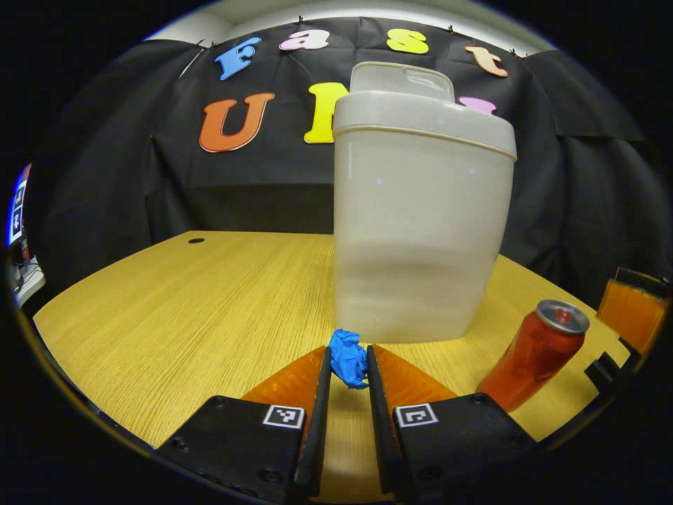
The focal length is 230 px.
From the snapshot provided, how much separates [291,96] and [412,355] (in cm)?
86.0

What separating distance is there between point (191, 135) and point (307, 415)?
3.143 feet

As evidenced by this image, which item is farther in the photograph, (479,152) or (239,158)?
(239,158)

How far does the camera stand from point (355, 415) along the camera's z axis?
0.137m

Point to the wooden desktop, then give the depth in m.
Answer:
(200, 309), 0.266 m

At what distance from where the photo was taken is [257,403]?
0.226ft

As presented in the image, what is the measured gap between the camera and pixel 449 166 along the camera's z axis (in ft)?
0.501

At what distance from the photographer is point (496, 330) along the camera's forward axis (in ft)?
0.755

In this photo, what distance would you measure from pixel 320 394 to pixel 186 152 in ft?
3.024

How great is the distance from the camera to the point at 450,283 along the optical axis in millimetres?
194

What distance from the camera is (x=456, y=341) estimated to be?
0.733ft

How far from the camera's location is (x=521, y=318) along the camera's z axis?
243mm

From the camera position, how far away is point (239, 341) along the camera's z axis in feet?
0.716

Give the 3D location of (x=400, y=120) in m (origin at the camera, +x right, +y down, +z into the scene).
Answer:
(0.048, -0.117, 0.142)

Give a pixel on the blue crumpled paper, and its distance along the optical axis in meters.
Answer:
[348, 355], 0.136 meters

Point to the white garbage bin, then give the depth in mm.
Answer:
[420, 211], 170 mm

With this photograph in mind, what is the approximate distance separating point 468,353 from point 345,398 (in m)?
0.149

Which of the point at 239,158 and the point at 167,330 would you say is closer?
the point at 167,330

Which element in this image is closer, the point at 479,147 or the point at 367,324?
the point at 479,147

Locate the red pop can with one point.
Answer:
(532, 364)

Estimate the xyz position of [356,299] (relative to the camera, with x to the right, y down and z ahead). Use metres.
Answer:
(0.019, 0.052, 0.214)
